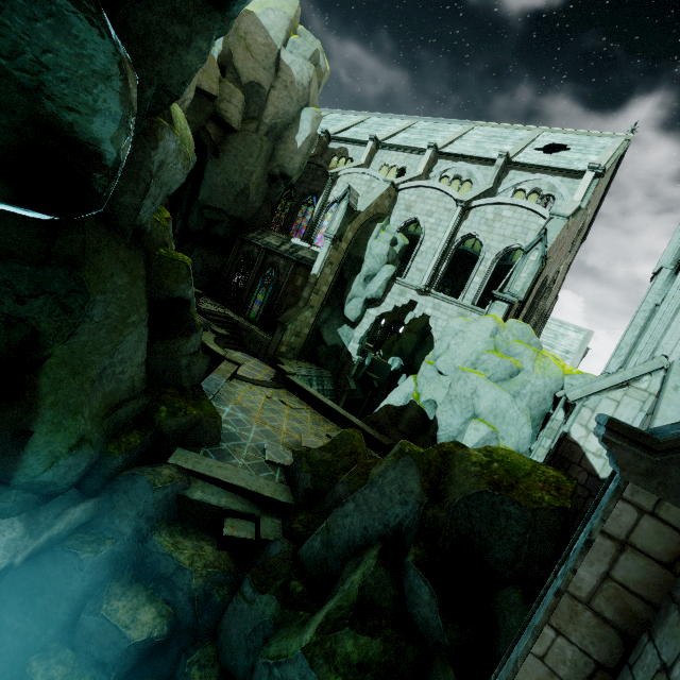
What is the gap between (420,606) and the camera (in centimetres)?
532

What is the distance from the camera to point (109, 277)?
7.70 meters

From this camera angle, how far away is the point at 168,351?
10367 mm

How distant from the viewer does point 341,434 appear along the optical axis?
10867 mm

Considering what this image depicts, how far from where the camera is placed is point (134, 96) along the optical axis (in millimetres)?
5449

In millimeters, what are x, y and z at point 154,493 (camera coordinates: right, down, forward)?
(-4316, 3574, 7914)

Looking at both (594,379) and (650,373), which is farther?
(594,379)

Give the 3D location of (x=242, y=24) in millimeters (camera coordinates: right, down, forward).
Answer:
(-7077, -22932, 24750)

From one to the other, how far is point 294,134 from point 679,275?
25.6 meters

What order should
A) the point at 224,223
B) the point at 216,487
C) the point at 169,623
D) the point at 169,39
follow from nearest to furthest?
1. the point at 169,39
2. the point at 169,623
3. the point at 216,487
4. the point at 224,223

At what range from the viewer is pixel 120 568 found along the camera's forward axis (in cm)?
756

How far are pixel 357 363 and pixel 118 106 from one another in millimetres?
22000

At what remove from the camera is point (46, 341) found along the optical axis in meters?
6.78

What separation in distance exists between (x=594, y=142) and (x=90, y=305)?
3421 cm

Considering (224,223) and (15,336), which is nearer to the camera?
(15,336)

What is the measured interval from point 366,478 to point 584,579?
6192mm

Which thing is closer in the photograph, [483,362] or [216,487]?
[216,487]

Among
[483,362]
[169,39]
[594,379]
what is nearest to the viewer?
[169,39]

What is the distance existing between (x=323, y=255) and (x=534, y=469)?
1898cm

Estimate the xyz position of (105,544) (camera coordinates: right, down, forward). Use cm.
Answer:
(-510, 445, 740)

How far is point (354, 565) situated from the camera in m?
6.23

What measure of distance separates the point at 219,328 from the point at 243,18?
22892 millimetres

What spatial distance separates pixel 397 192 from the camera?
26.0m
